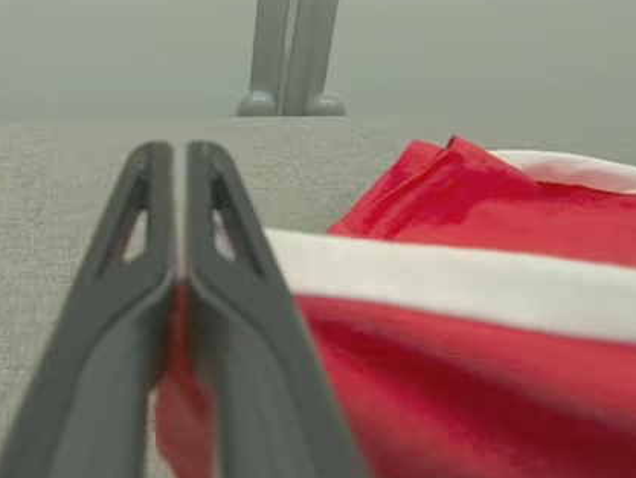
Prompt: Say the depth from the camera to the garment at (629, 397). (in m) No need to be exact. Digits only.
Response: 0.10

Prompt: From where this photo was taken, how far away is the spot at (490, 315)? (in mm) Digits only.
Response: 99

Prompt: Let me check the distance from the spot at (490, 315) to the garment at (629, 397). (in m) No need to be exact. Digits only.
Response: 0.02

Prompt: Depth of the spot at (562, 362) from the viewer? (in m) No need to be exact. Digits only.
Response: 0.10

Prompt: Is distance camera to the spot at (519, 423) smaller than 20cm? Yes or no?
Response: Yes

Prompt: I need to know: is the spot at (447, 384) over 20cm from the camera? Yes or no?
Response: No

